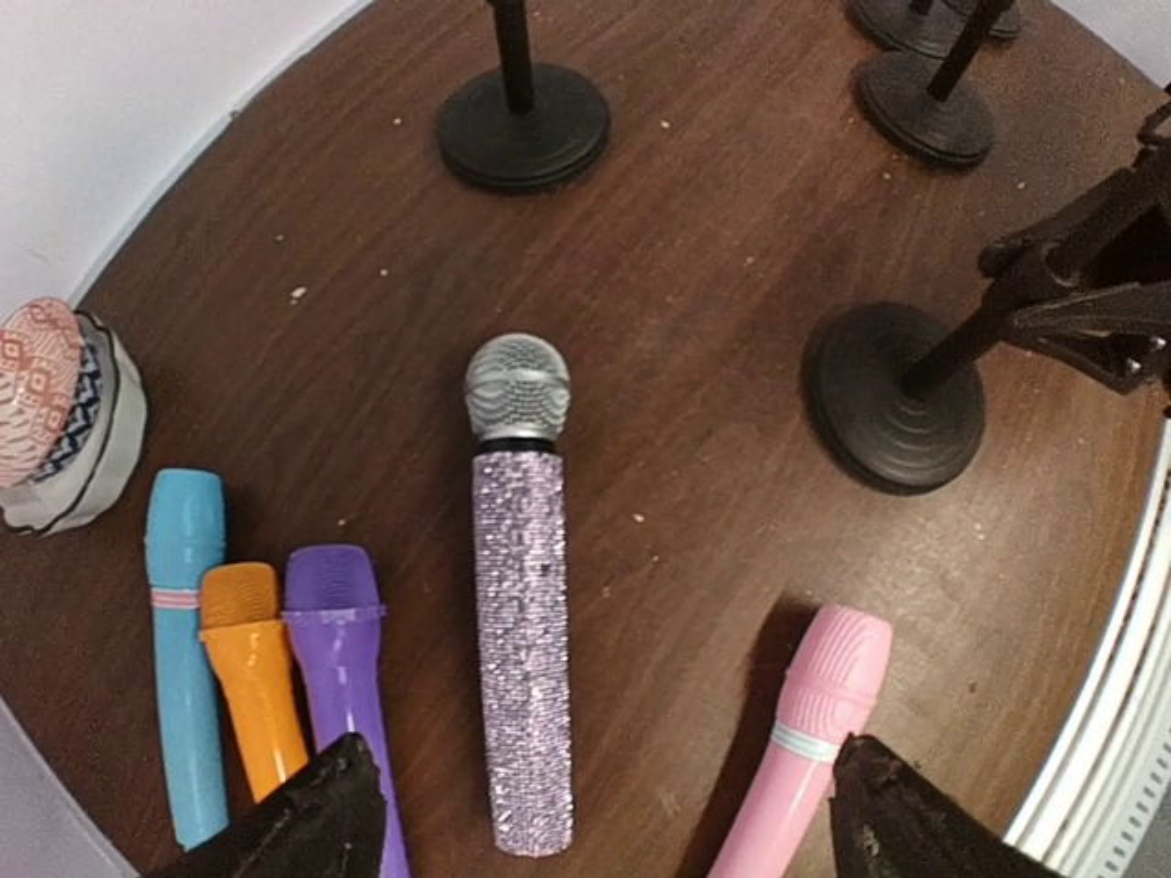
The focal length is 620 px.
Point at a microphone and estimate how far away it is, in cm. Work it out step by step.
Position in the image: (518, 375)
Opposite edges: (475, 595), (565, 595)
Apparent size = 565 - 475 = 90 px
True size ~ 3.9 cm
Distance from the camera = focal length * true size / apparent size = 620 * 3.9 / 90 = 26.9 cm
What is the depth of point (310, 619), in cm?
24.1
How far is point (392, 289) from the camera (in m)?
0.33
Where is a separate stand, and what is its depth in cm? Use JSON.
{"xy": [526, 127], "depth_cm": 33.4}
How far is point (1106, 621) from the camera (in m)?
0.29
